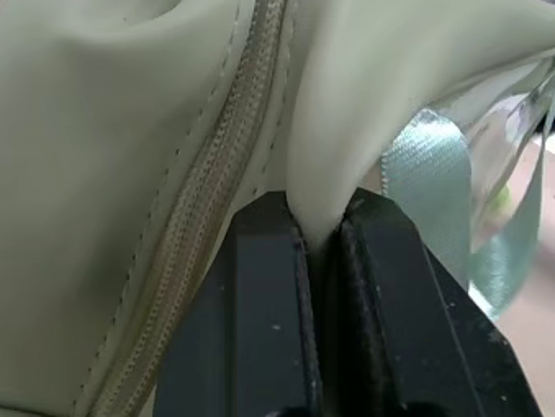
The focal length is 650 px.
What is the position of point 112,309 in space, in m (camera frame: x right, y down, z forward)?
(-0.027, 0.017, 0.105)

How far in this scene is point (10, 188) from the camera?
0.102m

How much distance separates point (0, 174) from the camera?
0.102 m

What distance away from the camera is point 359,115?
0.089 m

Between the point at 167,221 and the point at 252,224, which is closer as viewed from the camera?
the point at 252,224

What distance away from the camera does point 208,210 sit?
3.98 inches

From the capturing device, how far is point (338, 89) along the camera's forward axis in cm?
9.1

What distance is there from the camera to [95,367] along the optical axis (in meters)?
0.105

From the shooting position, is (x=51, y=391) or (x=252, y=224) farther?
(x=51, y=391)

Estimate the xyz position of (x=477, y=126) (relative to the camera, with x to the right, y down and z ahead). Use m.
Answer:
(0.038, -0.016, 0.123)

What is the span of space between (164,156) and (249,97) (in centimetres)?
1.7

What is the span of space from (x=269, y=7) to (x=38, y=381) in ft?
0.238

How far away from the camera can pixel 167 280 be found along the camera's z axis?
0.103 meters

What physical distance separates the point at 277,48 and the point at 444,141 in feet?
0.100

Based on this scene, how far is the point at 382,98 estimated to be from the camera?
91mm

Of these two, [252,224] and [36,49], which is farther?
[36,49]

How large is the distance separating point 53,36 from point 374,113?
5.3cm

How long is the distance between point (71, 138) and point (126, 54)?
0.016m

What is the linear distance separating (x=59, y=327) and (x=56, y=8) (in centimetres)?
5.3

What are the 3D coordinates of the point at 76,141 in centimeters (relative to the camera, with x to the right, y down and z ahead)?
(-3.2, -1.1, 10.1)

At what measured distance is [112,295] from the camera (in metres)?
0.105
